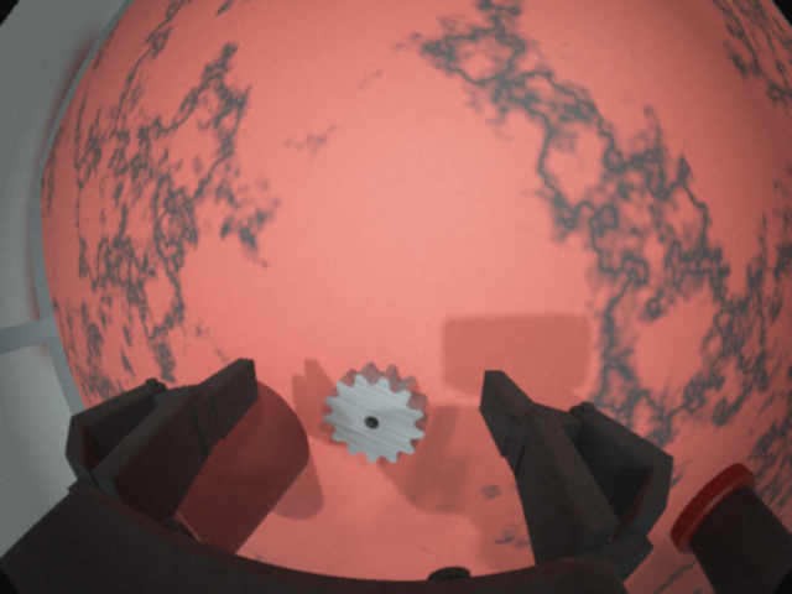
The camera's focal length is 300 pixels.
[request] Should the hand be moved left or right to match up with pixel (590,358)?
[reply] right
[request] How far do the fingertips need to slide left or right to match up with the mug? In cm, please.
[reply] left: 5.6 centimetres
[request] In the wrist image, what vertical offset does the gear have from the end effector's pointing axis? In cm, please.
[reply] down: 1.8 centimetres
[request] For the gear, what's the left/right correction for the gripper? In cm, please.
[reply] right: 0.4 centimetres
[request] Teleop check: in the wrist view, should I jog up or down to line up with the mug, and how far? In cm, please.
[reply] down: 4.6 centimetres
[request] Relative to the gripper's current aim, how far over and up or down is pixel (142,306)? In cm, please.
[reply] left: 19.7 centimetres, up: 1.3 centimetres
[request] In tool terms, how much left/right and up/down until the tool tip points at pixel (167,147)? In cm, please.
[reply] left: 16.2 centimetres, up: 13.5 centimetres
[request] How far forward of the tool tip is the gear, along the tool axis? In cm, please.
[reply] roughly 1.9 centimetres
